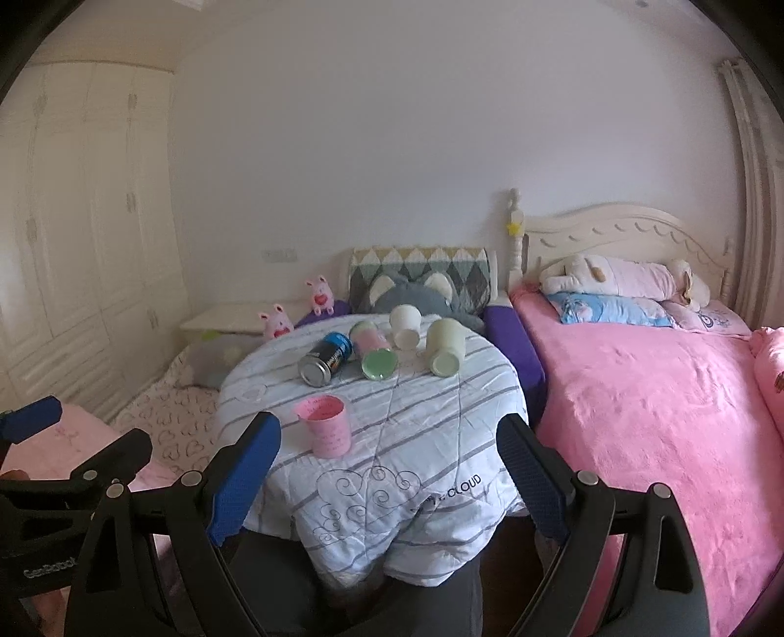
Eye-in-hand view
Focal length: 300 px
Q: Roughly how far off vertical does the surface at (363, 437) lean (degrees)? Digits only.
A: 90
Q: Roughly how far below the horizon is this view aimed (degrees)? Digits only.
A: 22
